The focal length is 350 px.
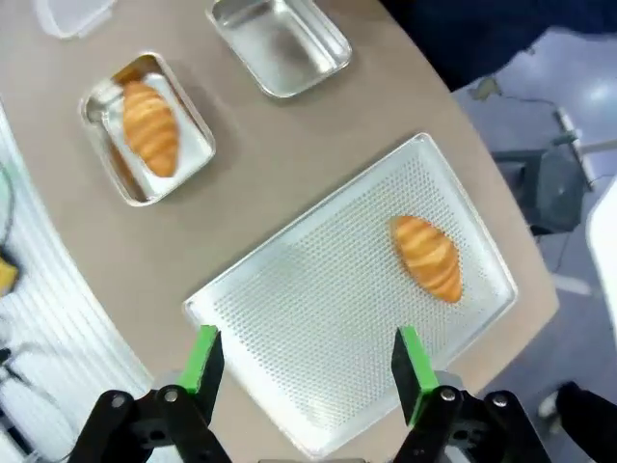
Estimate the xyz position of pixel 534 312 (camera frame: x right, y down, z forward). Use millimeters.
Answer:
(388, 127, 505)

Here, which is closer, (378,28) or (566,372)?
(378,28)

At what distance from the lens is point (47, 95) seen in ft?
1.338

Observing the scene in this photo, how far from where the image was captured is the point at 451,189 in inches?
18.83

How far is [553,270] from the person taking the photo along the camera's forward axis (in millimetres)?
1458

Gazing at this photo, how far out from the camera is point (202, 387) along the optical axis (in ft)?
0.343

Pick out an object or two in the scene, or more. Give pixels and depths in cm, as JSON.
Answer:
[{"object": "tray", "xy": [318, 309], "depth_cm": 46.1}]

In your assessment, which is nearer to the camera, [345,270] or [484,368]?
[345,270]

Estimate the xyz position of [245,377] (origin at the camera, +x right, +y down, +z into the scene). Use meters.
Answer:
(-0.088, 0.193, 0.452)

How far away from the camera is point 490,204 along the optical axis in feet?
1.599

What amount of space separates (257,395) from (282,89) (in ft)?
1.391

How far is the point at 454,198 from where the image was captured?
18.88 inches

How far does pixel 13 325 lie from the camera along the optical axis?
0.537 metres

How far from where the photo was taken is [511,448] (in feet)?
0.223

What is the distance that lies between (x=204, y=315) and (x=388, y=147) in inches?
13.40

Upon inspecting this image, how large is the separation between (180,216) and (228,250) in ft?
0.255

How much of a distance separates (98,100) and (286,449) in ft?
1.876
